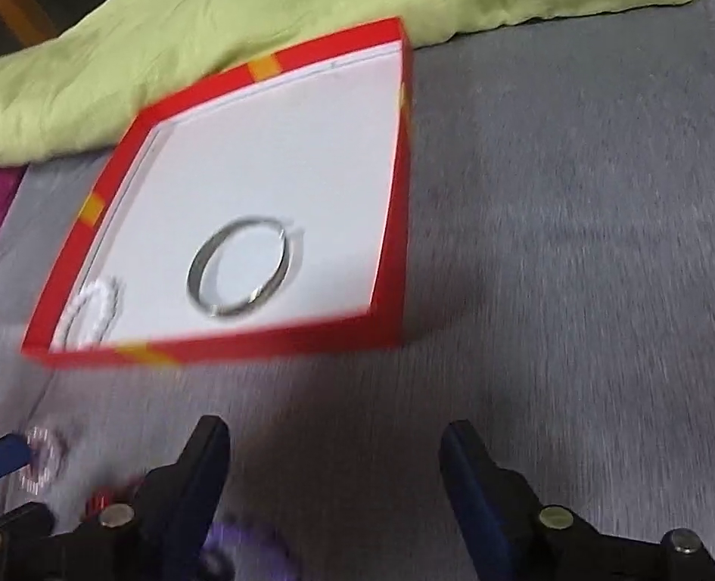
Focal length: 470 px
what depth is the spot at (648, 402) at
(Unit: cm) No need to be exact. 14
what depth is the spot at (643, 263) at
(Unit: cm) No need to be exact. 17
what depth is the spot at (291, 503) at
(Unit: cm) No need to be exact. 16
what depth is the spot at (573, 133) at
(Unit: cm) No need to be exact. 23
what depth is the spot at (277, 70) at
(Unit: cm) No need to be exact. 36
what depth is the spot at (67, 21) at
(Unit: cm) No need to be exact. 76
